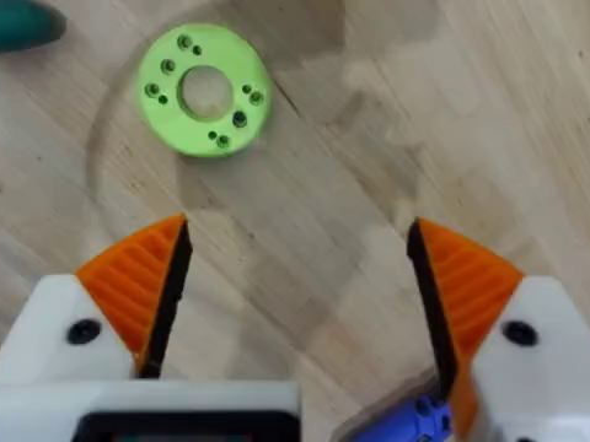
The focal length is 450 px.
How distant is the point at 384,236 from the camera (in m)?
0.383

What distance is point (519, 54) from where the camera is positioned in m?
0.338

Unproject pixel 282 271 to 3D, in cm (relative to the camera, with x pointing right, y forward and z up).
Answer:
(-1.1, 38.3, -4.3)

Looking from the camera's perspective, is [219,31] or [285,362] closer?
[219,31]

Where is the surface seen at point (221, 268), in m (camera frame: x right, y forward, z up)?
(-0.061, 0.375, -0.039)

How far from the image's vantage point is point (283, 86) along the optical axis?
0.324m

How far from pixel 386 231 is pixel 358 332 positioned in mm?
103

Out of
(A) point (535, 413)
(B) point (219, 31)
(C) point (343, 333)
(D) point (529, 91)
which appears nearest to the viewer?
(A) point (535, 413)

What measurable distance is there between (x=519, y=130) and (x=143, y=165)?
0.296 m

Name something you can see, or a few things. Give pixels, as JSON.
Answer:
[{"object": "ring", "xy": [203, 89]}]

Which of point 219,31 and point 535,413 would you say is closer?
point 535,413

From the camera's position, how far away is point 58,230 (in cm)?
34.4

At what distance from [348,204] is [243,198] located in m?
0.085

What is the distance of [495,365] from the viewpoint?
0.091 m

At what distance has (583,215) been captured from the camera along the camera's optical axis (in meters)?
0.401

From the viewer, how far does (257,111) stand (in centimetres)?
30.9

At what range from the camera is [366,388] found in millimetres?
446

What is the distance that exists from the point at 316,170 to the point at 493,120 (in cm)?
14.6
